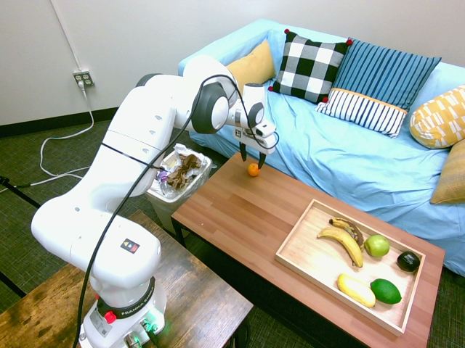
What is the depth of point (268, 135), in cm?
107.9
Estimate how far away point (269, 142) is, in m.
1.09
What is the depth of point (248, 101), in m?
0.98
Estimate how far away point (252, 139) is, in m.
1.15
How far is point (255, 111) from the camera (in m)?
0.97
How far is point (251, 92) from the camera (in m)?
1.00
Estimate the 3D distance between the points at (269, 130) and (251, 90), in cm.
16.6
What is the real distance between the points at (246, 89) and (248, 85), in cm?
1.5
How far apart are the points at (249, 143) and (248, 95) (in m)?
0.23
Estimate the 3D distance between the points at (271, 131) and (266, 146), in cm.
6.2
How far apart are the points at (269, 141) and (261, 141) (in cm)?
3.7
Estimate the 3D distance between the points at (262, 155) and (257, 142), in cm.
6.2
